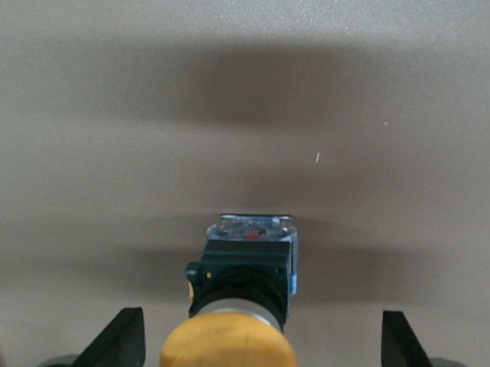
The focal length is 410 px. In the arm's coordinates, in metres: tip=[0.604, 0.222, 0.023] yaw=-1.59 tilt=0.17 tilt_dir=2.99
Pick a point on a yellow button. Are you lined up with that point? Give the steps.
Yellow button: at (229, 366)
Where the gripper would land: (271, 285)
Error right in the picture: about -0.005 m
Error up in the picture: about 0.023 m (measured in the arm's xy plane; from this camera angle, the point appears below the landing spot)
Picture right, in the arm's axes = (cos(yaw), sin(yaw)) = (cos(-1.59), sin(-1.59)) = (-0.019, -1.000)
Picture up, in the arm's axes = (-sin(yaw), cos(yaw)) = (1.000, -0.019)
Move = error right * picture right + error up * picture up = -0.005 * (-0.019, -1.000) + 0.023 * (1.000, -0.019) = (0.023, 0.005) m
Target = tip + move = (0.604, 0.222) + (0.023, 0.005) = (0.627, 0.227) m
Distance to move = sqrt(0.023^2 + 0.005^2) = 0.024 m
Lined up (within 0.02 m)? 0.024 >= 0.02, so no
